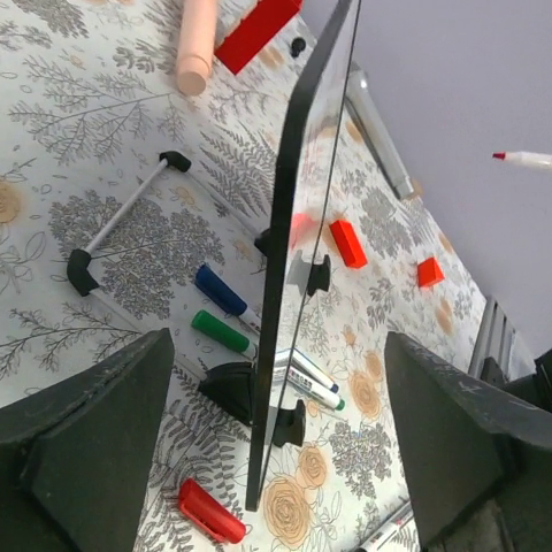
If the photo is rotated 180 degrees, on which side of the marker seen at column 207, row 281 does the red block seen at column 346, row 240 appear, left or right? -> left
If a wiper moved leftward across the whole photo, which would it pass later, the marker seen at column 207, row 281 or the red block seen at column 346, row 240? -> the marker
Moving the marker seen at column 207, row 281 and the red block seen at column 346, row 240 only sideways so that one eclipses the other as seen from the camera, which gets eclipsed, the red block seen at column 346, row 240 or the marker seen at column 207, row 281? -> the red block
Suppose a leash fixed at the camera lets a toy go as far as the green pen seen at column 207, row 322 at most. Could the toy get to the red block seen at column 346, row 240? -> no
